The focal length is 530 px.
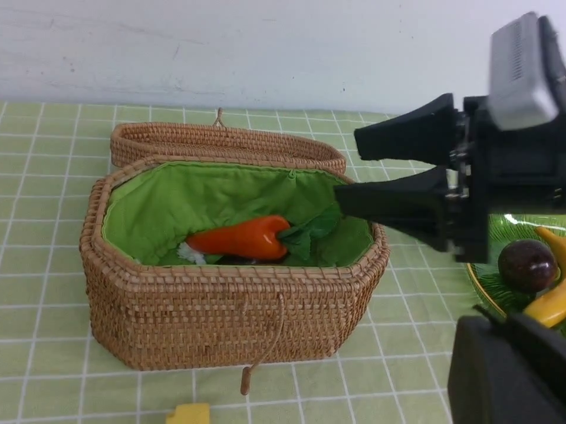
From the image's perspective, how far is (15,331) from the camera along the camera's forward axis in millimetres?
488

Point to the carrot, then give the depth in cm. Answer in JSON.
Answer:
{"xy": [241, 237], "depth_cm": 52.2}

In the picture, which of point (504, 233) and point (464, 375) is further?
point (504, 233)

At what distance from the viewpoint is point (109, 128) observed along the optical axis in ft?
2.42

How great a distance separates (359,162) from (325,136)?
0.07 m

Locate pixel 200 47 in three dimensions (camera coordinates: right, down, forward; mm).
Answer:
(-115, -229, 748)

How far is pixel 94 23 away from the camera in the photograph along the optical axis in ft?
2.28

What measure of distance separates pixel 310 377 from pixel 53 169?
39.7 centimetres

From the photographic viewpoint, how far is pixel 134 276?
0.40m

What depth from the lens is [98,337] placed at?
18.93 inches

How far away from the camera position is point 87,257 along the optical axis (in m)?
0.41

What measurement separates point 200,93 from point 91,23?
0.583 ft

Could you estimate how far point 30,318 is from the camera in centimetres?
50.0

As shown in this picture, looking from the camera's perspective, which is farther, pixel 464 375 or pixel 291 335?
pixel 291 335

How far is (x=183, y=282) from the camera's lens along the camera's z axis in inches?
16.07

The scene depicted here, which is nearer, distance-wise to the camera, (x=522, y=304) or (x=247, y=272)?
(x=247, y=272)

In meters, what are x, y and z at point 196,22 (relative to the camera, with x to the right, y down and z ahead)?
(-0.116, -0.254, 0.718)

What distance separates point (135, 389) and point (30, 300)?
0.460 ft
